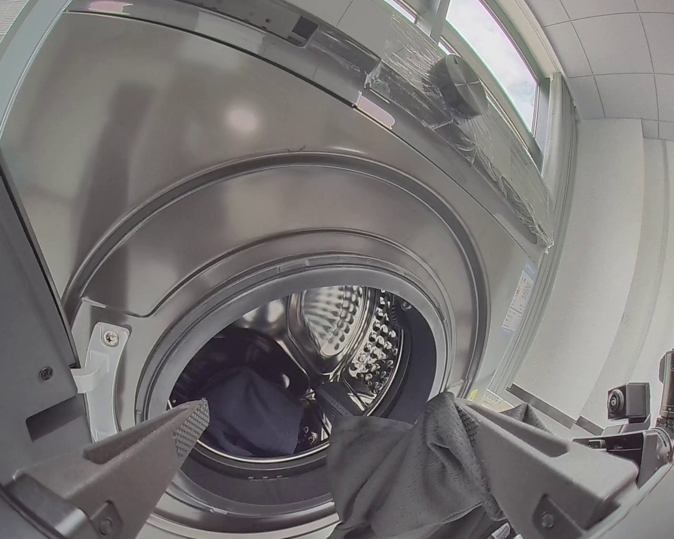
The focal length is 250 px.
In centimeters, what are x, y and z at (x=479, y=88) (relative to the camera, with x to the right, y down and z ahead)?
(13.0, -16.4, 18.0)

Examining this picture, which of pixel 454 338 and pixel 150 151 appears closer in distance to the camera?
pixel 150 151

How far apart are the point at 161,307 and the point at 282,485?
29.5cm

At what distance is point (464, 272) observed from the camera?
0.816ft

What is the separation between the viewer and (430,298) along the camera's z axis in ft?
0.750

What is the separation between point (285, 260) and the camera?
0.531 feet

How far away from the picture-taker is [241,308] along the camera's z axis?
0.497 ft

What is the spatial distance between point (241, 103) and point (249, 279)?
105mm

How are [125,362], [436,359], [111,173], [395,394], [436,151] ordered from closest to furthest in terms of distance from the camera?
[111,173] < [125,362] < [436,151] < [436,359] < [395,394]

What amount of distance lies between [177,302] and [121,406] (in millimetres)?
96

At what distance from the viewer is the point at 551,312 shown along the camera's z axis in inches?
69.52

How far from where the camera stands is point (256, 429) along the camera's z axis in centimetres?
31.8

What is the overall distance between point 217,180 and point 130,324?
0.349 feet

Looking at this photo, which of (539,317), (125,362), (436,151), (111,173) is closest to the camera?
(111,173)

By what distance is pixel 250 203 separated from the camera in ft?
0.475

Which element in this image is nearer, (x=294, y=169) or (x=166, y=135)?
(x=166, y=135)

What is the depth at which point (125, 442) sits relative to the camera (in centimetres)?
4.8

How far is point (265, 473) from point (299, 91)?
414 millimetres

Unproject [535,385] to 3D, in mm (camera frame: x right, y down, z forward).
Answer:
(1755, 996, 1724)

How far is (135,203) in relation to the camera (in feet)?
0.359

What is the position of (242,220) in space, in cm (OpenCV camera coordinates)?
(-5.8, -3.1, 14.6)

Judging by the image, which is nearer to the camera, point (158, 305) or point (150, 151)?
point (150, 151)

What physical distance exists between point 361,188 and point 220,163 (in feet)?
0.316
